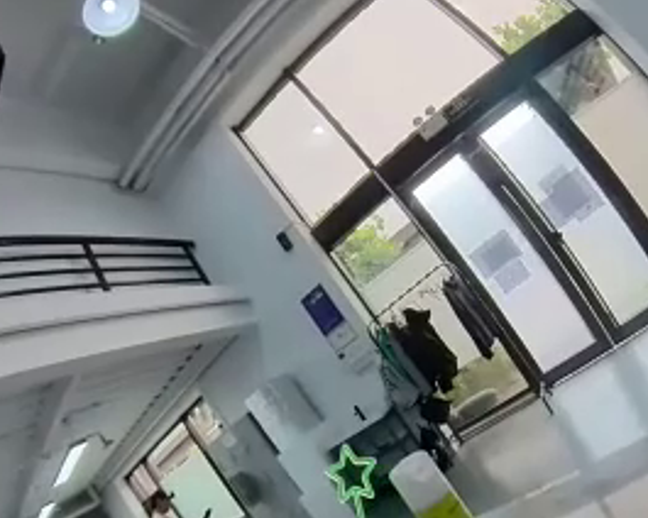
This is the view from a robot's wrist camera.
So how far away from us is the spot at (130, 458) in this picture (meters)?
Approximately 4.859 m

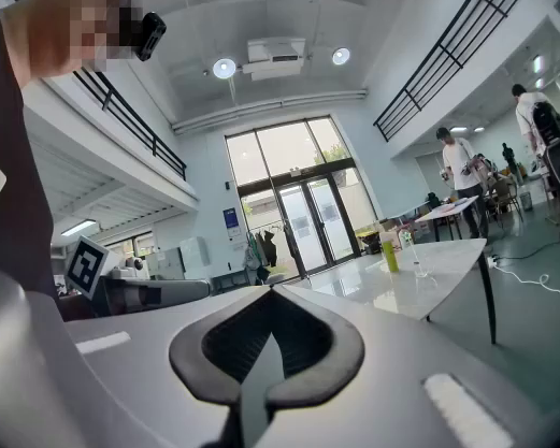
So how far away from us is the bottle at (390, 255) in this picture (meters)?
Approximately 0.816 m

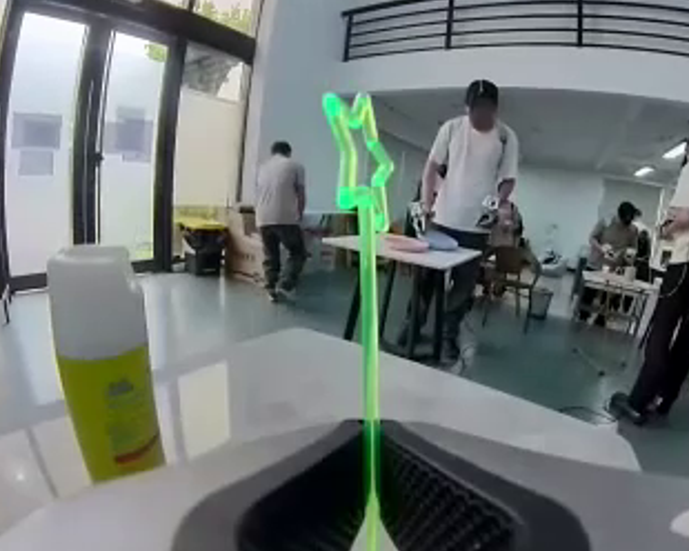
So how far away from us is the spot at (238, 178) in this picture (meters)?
Approximately 3.770 m

